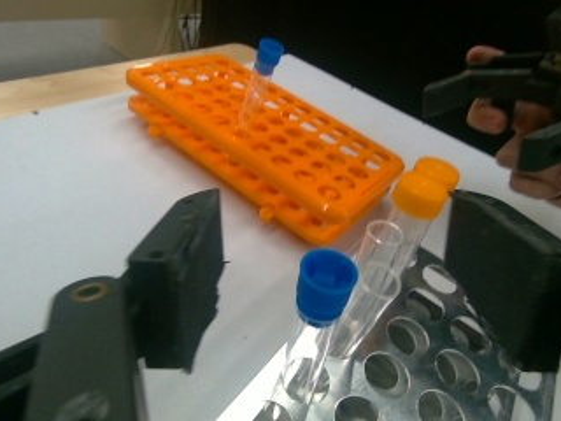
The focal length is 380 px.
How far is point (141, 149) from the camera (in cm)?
34.0
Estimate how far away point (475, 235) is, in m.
0.095
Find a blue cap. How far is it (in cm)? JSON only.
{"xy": [328, 271], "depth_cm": 11.1}
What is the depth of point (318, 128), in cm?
34.8
